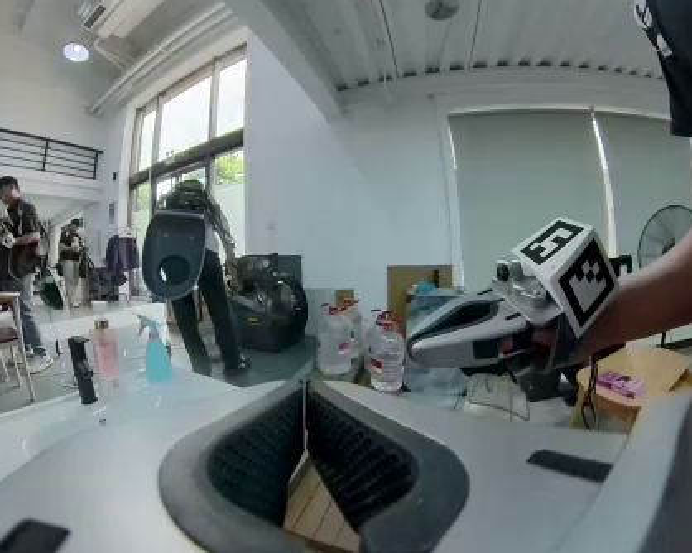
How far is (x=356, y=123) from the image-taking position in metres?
2.640

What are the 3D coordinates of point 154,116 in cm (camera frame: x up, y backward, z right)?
(355.2, -392.6, -412.2)

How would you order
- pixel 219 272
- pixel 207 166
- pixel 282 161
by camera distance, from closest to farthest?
pixel 219 272 < pixel 282 161 < pixel 207 166

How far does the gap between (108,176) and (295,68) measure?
5773mm

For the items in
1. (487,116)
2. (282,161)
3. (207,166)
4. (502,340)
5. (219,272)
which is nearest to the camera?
(502,340)

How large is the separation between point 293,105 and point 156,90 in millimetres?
4152

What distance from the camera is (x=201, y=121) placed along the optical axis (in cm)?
360.7

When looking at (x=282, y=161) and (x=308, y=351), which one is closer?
(x=308, y=351)

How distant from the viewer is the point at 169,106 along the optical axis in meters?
3.855

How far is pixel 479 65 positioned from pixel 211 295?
134.75 inches

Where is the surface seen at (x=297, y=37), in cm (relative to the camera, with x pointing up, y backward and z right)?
(189.1, -147.2, -31.6)

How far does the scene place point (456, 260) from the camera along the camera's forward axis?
2.537m

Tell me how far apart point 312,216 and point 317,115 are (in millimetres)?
1291

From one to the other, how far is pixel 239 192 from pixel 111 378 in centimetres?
350.4

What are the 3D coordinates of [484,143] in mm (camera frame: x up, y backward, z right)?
(1402, -2400, 1535)

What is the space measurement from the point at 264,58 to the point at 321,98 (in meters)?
1.750

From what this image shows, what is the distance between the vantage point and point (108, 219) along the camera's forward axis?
415.7 cm

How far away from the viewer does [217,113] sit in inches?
137.62

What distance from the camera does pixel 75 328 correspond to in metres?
2.146

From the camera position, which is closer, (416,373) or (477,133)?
(416,373)

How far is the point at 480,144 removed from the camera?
2.410 meters

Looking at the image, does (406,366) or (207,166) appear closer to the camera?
(406,366)

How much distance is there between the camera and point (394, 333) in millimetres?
2102
